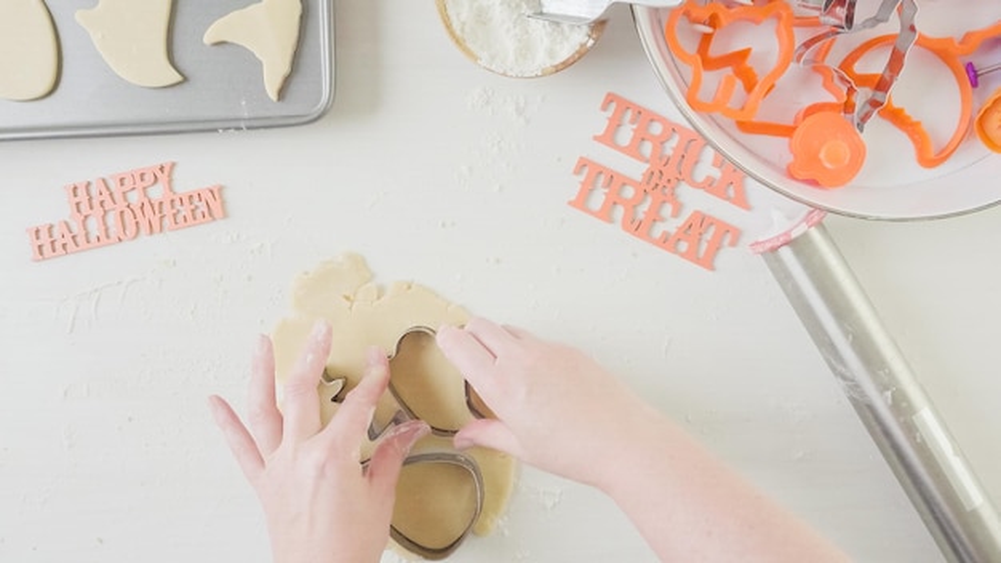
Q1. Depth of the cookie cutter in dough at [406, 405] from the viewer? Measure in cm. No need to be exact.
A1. The camera sees the cookie cutter in dough at [406, 405] at a depth of 105cm.

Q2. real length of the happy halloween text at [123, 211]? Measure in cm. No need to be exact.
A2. At full length, the happy halloween text at [123, 211] measures close to 15cm.

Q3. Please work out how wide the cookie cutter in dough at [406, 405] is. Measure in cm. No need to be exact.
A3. The real width of the cookie cutter in dough at [406, 405] is roughly 8cm.

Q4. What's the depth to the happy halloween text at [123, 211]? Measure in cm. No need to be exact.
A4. The estimated depth of the happy halloween text at [123, 211] from the camera is 105cm.

